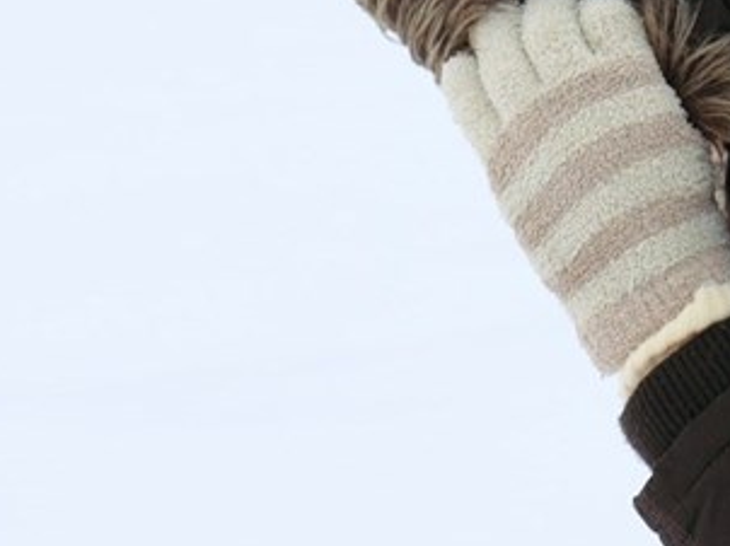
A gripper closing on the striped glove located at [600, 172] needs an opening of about 0.1 m.
